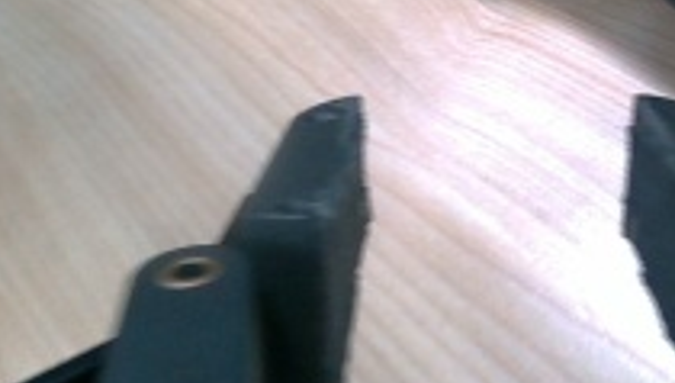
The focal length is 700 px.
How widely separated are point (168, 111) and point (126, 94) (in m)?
0.025

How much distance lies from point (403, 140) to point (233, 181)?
0.060 metres

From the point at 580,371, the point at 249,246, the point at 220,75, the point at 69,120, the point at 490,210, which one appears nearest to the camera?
the point at 249,246

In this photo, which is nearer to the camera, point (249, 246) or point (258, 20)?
point (249, 246)

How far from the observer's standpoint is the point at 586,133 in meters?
0.194

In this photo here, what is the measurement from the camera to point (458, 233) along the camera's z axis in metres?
0.198

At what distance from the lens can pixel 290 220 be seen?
7.4 cm

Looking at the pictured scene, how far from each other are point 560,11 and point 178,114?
0.468 feet

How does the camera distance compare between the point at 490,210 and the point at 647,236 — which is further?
the point at 490,210

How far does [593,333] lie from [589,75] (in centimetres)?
7.8

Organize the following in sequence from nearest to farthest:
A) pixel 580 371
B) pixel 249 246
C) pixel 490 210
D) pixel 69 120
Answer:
pixel 249 246
pixel 580 371
pixel 490 210
pixel 69 120

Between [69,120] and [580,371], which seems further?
[69,120]

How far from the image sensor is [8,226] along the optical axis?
10.84 inches

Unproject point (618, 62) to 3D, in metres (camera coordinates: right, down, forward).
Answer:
(0.085, -0.038, 0.199)

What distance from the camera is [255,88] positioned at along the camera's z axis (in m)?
0.256

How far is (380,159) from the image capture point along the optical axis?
0.220 metres

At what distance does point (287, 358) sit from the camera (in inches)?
3.13

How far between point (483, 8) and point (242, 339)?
0.190 metres

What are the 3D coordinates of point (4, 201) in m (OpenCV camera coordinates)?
(-0.122, 0.002, 0.283)

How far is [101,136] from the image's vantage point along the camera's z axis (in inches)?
10.95

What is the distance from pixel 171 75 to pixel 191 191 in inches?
2.23

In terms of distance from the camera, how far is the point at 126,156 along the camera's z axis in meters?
0.268

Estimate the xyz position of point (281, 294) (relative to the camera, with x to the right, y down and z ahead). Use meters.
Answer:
(-0.006, 0.011, 0.076)
